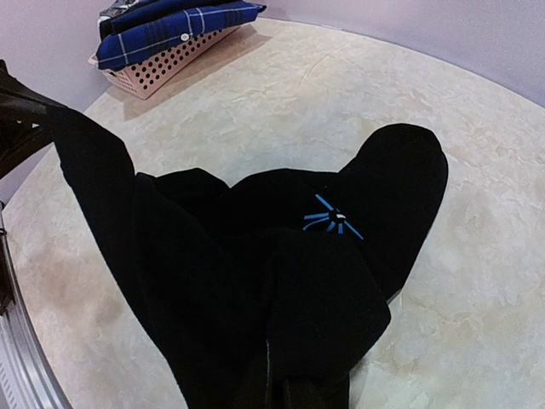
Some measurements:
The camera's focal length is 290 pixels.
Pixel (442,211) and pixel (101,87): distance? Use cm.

72.0 centimetres

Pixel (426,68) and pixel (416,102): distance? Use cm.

8.6 centimetres

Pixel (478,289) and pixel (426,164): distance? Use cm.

12.9 centimetres

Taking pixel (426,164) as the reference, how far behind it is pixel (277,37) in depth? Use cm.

24.0 centimetres

